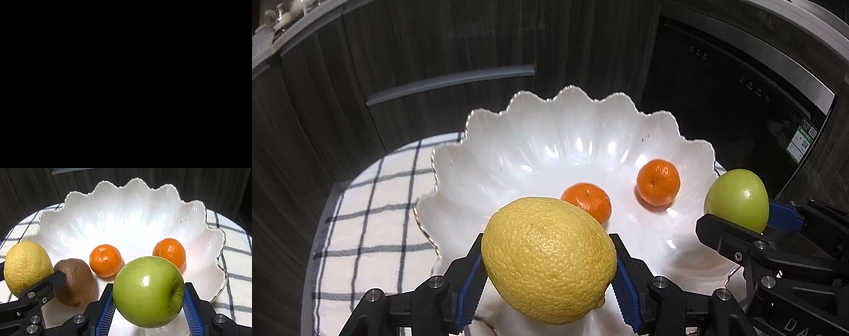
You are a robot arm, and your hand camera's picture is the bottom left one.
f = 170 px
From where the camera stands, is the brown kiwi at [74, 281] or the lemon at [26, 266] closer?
the lemon

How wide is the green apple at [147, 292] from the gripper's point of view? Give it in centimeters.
4.5 centimeters

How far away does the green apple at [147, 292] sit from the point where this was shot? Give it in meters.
0.087 meters

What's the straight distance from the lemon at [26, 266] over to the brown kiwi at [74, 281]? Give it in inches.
2.8 inches

